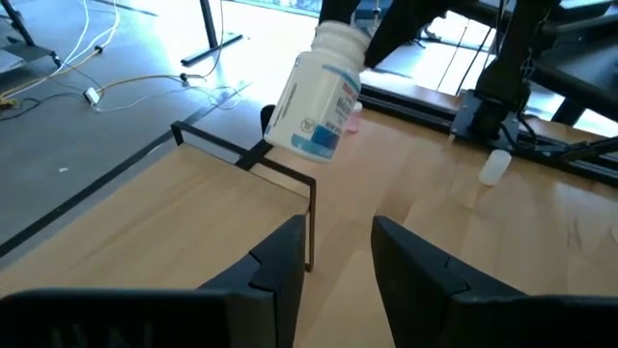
Operator: If I tell you to grab whichever is farther left in the image, which do you take, the white bottle at 305,129 or the white cap at 496,164?
Robot: the white bottle
Operator: Right or left: which direction should I push the white cap at 496,164 to widen its gap from the photo's centre line?
Robot: right
Operator: If they were matching objects, which would take up more pixels in this wrist-camera shot, the white cap at 496,164 or the white bottle at 305,129?
Robot: the white bottle
